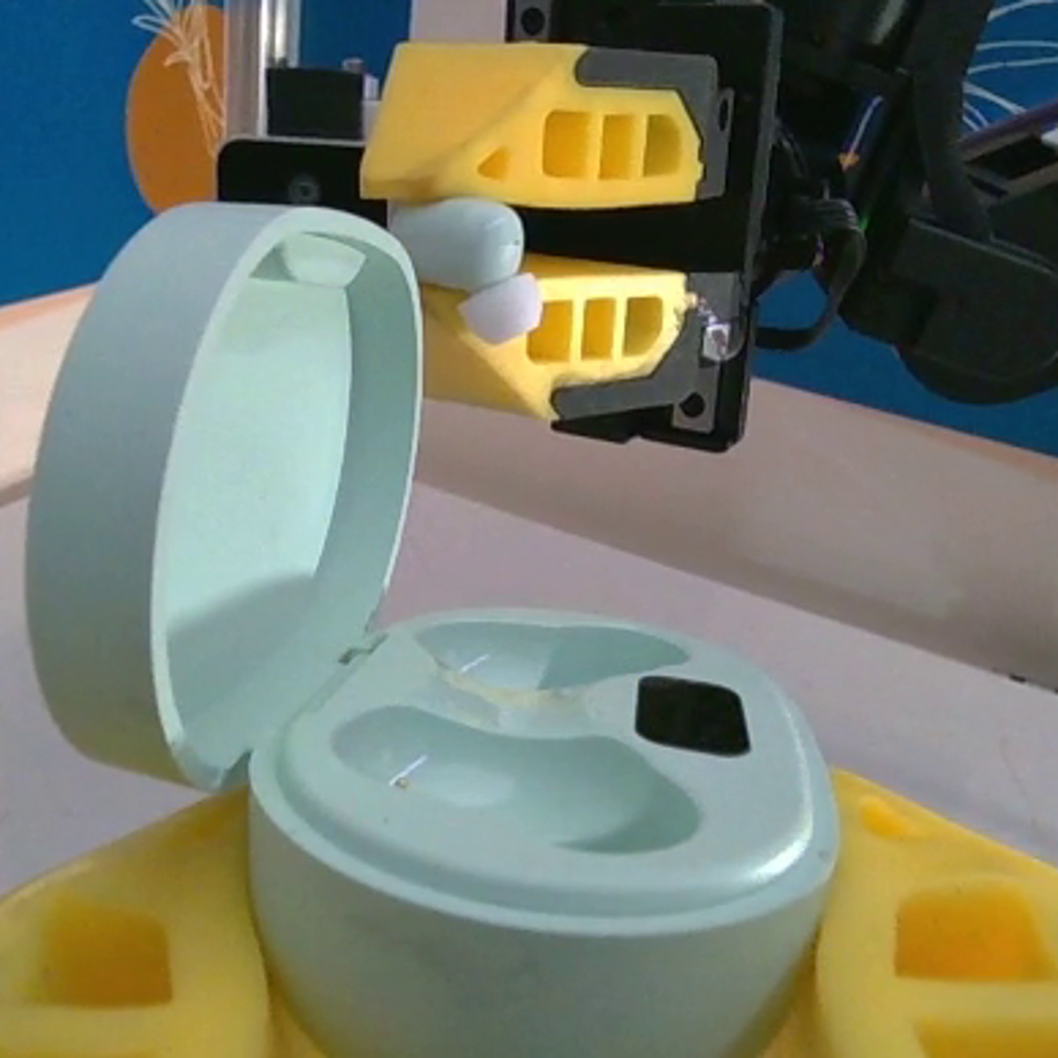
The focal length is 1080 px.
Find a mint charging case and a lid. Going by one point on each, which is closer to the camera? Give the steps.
Mint charging case: at (538, 805), depth ≈ 8.1 cm
Lid: at (222, 473), depth ≈ 11.1 cm
Compare the depths: 8.1 < 11.1
Answer: mint charging case
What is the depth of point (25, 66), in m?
0.666
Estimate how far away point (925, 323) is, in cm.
28.3
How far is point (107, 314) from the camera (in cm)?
8.6
